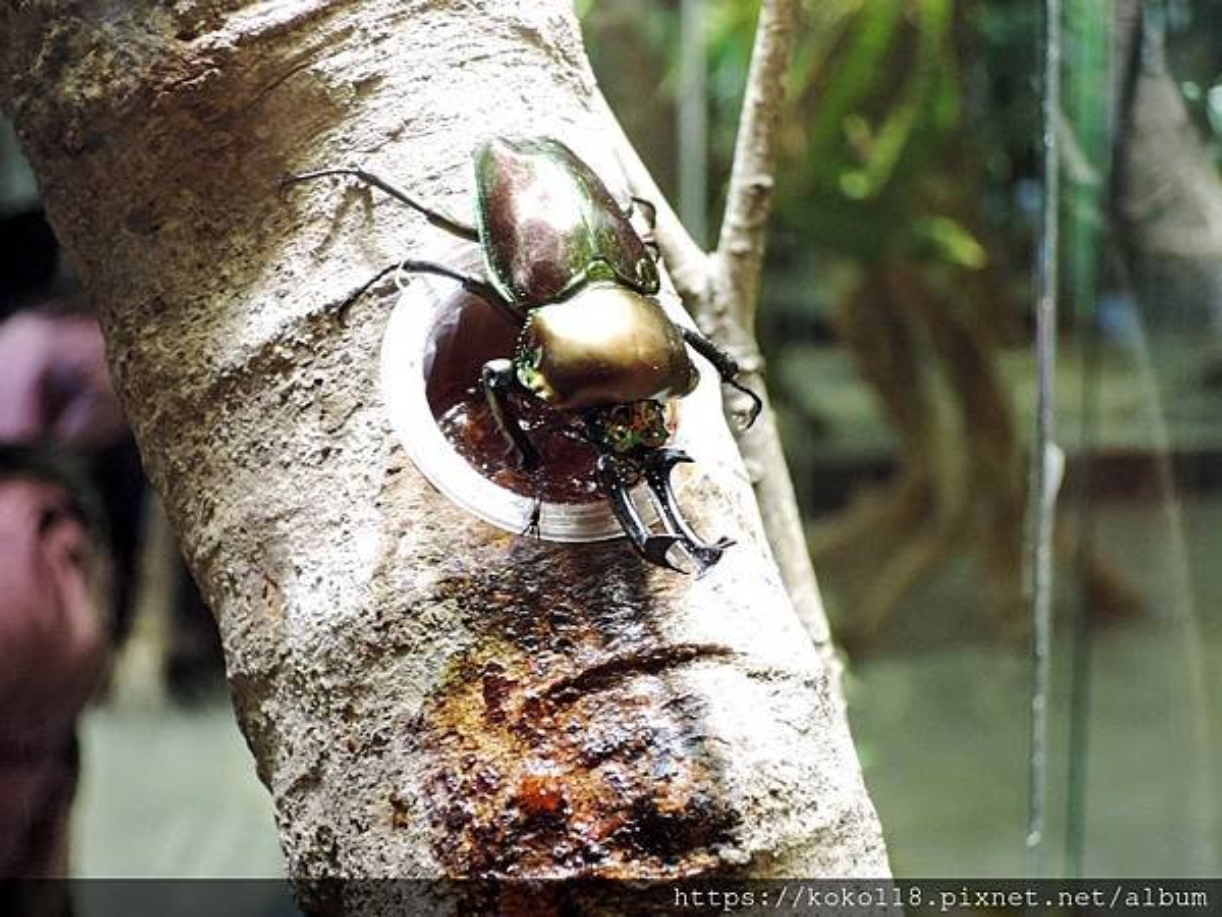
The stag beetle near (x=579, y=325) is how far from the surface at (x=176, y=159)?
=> around 5.7 cm
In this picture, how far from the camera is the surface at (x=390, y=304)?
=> around 23.7 cm
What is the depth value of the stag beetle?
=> around 22.3 cm
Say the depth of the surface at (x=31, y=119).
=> around 25.3 cm
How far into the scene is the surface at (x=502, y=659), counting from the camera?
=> around 22.2 cm
